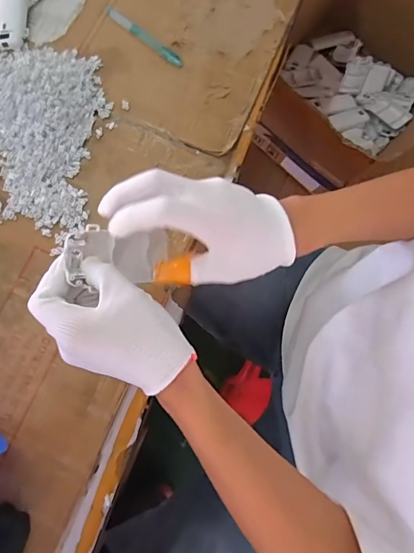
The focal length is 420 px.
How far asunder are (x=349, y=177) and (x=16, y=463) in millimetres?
651

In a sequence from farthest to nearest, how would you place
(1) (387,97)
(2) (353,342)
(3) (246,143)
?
(1) (387,97) > (3) (246,143) > (2) (353,342)

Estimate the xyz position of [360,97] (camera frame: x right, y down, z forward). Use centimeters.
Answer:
(29.9, -36.0, 83.3)

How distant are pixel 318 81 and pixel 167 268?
2.263 feet

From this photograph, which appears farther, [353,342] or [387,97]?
[387,97]

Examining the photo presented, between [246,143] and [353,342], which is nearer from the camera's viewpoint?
[353,342]

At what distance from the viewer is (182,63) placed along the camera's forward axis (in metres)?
0.49

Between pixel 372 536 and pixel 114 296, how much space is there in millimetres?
270

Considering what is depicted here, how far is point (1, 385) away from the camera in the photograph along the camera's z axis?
430 millimetres

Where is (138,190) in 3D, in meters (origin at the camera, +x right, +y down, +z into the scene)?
(-0.052, -0.066, 0.303)

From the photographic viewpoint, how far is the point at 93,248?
33.8cm

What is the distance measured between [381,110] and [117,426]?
73.1cm

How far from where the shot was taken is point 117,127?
0.48 metres

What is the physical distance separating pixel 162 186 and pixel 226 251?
6.7 cm

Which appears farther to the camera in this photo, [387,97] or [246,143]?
[387,97]

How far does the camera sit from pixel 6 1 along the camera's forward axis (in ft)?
1.52

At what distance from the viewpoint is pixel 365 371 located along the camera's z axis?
1.292 feet

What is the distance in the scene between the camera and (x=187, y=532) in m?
0.57

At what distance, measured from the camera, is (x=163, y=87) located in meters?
0.48

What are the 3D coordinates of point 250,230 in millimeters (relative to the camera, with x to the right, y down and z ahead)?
(30, -37, 319)

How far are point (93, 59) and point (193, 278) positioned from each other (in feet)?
1.10

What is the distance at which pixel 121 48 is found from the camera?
19.07 inches

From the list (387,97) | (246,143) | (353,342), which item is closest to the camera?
(353,342)
